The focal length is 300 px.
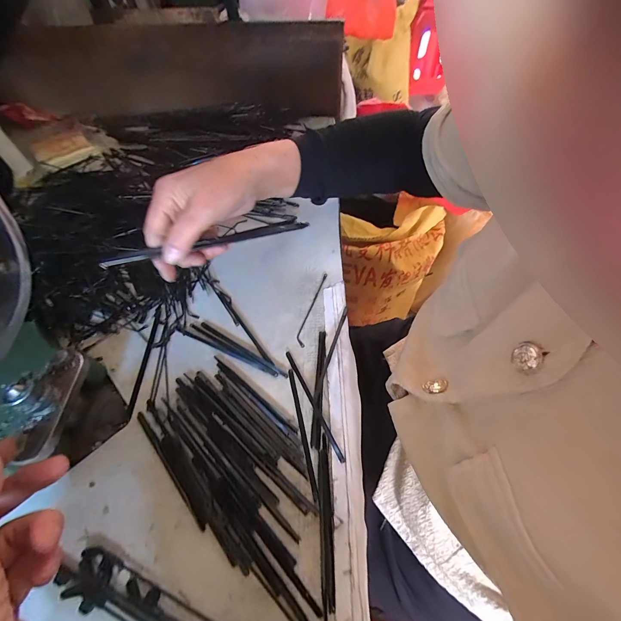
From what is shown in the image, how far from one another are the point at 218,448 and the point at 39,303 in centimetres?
22.2

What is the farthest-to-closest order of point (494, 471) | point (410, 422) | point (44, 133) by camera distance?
point (44, 133), point (410, 422), point (494, 471)

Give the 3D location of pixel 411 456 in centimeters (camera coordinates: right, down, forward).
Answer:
(7.4, 10.7, 21.9)

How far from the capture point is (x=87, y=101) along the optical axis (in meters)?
0.579

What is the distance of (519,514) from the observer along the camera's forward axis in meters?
0.145

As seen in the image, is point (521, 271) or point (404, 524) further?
point (404, 524)

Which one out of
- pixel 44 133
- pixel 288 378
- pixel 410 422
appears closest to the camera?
pixel 410 422

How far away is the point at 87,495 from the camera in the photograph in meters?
0.213

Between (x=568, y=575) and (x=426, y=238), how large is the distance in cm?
65.0

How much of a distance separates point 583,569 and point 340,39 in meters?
0.610

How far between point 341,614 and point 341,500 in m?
0.058

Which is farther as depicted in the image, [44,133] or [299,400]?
[44,133]

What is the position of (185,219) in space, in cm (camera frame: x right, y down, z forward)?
(-10.2, -7.4, 24.2)

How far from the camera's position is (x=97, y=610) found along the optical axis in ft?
0.586

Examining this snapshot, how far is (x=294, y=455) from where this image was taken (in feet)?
0.732

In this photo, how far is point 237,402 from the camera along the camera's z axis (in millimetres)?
246

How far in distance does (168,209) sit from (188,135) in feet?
0.829

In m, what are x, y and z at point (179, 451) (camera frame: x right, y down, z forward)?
(-0.098, 0.107, 0.225)

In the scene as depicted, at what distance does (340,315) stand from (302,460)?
13.1 cm

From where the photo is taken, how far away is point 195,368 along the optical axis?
262 millimetres

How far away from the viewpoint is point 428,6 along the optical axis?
1.890 meters

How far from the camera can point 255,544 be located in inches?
7.66

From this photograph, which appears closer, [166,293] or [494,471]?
[494,471]
